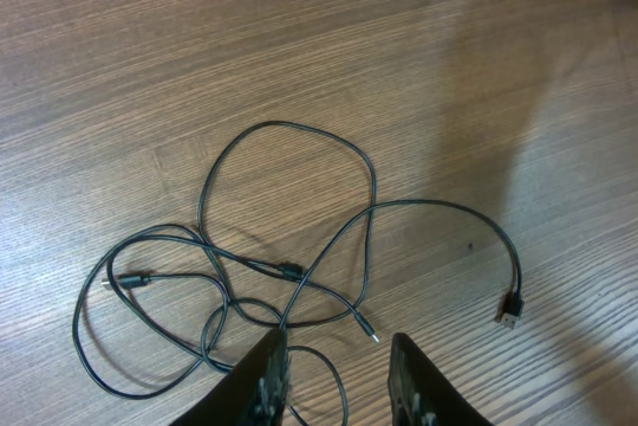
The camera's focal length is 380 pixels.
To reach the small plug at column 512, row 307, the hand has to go right.
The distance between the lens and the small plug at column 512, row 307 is 14 in.
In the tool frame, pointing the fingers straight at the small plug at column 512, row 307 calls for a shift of 6 in to the right and 7 in down.
